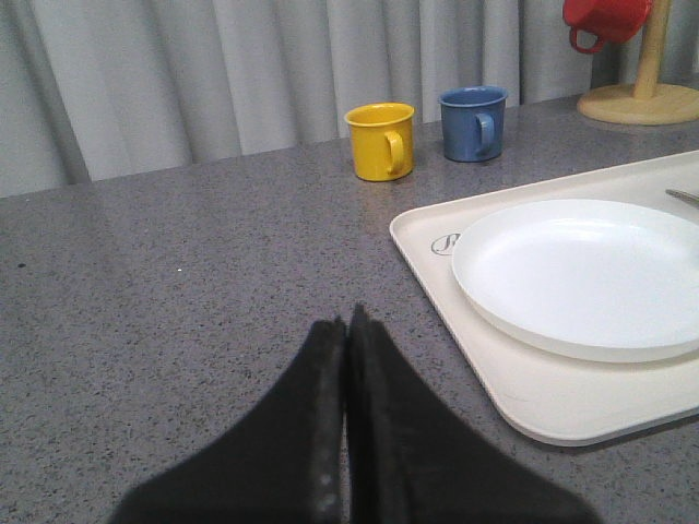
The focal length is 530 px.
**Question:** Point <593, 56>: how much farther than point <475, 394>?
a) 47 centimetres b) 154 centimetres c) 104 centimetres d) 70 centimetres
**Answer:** a

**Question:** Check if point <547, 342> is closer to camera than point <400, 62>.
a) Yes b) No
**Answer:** a

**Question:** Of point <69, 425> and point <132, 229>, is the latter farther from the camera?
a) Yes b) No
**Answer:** a

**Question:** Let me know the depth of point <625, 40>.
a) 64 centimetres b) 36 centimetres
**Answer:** a

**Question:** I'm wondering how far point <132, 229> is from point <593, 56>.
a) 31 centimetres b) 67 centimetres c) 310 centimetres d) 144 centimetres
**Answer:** b

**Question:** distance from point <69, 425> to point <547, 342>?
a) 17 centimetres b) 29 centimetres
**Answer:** b

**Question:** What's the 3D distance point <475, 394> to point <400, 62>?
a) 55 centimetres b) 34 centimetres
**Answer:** a

